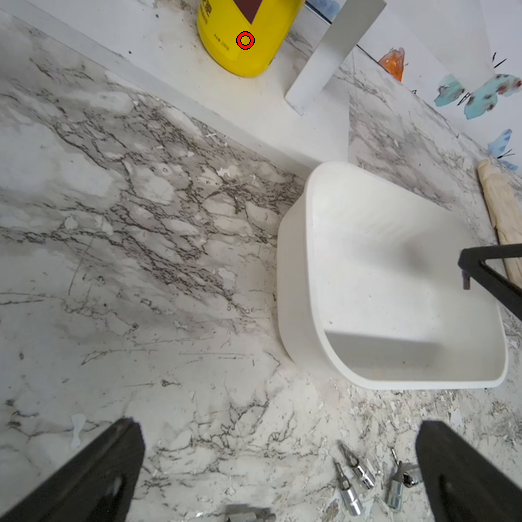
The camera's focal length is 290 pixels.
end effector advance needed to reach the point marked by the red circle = 9.0in
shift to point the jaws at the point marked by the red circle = left: 1.0in and up: 5.3in
